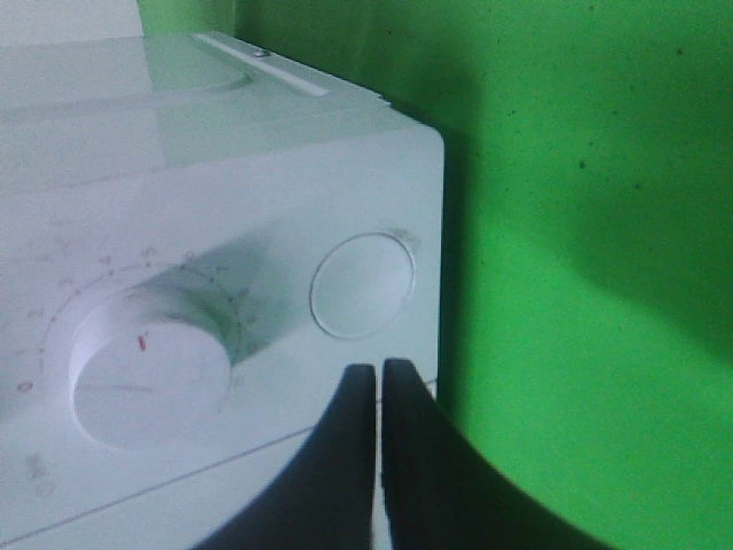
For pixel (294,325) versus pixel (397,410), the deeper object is pixel (294,325).
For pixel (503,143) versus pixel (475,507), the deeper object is pixel (503,143).
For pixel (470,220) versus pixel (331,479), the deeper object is pixel (470,220).
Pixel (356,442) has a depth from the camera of 8.3 centimetres.
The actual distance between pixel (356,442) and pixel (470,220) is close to 11.9 centimetres.
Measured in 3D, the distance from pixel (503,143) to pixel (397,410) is 10.3 centimetres.
